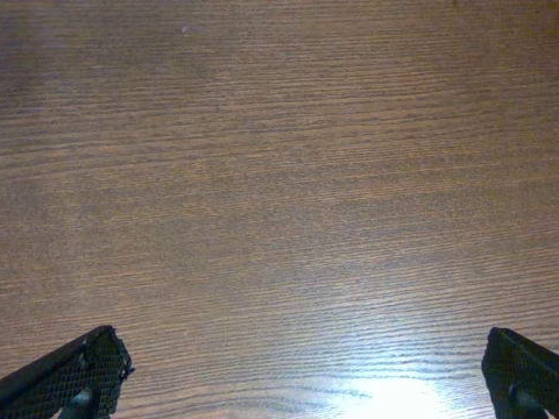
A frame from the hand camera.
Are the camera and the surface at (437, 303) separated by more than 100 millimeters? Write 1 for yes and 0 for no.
1
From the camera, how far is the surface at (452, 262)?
258 millimeters
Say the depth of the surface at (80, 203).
235 millimeters
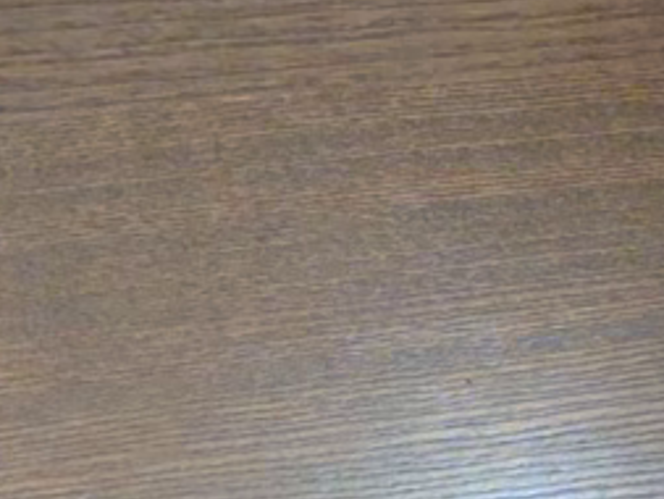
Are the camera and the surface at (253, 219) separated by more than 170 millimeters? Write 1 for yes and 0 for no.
1
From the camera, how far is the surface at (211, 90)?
242 millimeters
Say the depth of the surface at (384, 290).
251 millimeters
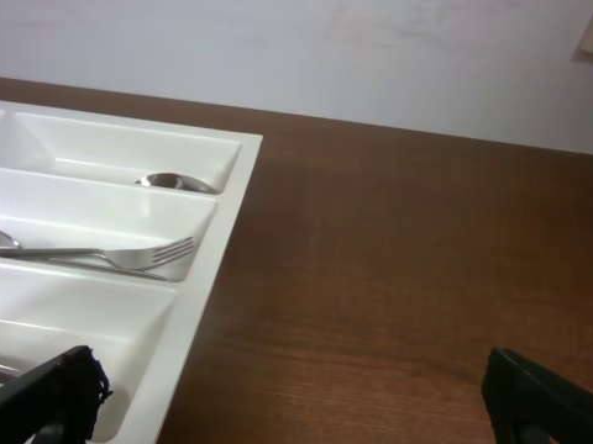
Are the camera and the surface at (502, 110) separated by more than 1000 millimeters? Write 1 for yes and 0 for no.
0
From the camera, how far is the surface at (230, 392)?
250 millimeters
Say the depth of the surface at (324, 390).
259 millimeters
